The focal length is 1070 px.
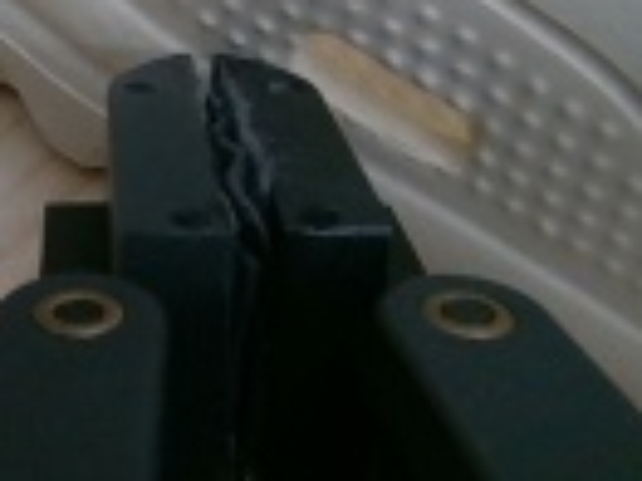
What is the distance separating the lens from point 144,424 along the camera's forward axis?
0.063 m

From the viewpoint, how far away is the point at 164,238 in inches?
2.97

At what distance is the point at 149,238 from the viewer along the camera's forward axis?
0.247 feet

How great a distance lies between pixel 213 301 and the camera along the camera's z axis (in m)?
0.078

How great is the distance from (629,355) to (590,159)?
0.022 m

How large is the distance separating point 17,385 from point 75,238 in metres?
0.024

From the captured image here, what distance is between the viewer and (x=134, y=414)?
6.3cm

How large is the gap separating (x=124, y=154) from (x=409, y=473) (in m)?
0.031

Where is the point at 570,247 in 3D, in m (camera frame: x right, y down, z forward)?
(0.022, 0.000, 0.104)

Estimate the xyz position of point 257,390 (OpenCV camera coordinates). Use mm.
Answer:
(-5, 11, 84)

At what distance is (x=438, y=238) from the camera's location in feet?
0.307

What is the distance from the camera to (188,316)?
0.078m

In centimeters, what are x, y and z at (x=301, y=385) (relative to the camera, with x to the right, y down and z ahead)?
(-0.2, 1.1, 8.2)

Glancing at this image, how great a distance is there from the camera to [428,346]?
0.240 feet

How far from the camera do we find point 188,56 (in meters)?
0.093
